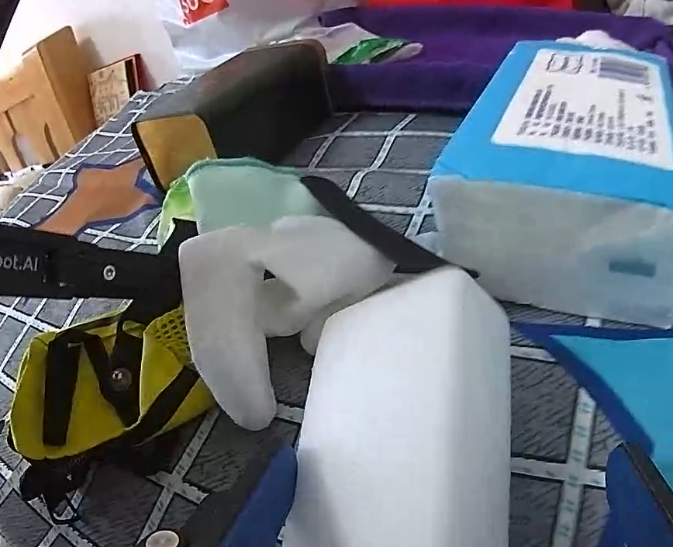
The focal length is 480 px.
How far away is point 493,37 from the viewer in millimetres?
415

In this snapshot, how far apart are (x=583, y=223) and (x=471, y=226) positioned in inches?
1.48

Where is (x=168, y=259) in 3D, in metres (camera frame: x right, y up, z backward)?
(-0.070, 0.007, -0.190)

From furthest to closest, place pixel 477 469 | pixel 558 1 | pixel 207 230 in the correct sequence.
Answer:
1. pixel 558 1
2. pixel 207 230
3. pixel 477 469

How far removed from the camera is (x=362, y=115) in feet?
1.091

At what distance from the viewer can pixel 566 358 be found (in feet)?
0.465

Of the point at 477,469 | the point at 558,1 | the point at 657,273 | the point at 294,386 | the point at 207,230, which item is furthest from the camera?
the point at 558,1

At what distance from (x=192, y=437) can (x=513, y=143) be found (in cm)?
15.5

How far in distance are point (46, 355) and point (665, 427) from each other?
0.247 m

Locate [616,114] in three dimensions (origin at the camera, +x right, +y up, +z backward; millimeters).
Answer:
(102, 64, -152)

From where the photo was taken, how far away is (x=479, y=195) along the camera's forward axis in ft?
0.477

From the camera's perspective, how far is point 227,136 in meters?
0.265

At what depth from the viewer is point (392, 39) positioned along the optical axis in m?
0.463

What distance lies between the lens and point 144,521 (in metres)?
0.144

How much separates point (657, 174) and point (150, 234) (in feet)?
0.891

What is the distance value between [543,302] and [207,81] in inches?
9.96

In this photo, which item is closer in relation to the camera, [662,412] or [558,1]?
[662,412]

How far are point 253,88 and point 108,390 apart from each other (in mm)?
187

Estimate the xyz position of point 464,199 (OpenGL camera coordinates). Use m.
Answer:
(0.041, 0.024, -0.149)

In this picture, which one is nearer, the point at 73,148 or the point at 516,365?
the point at 516,365

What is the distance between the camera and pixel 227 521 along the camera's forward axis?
0.079 m

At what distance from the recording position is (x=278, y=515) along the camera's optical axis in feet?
0.323
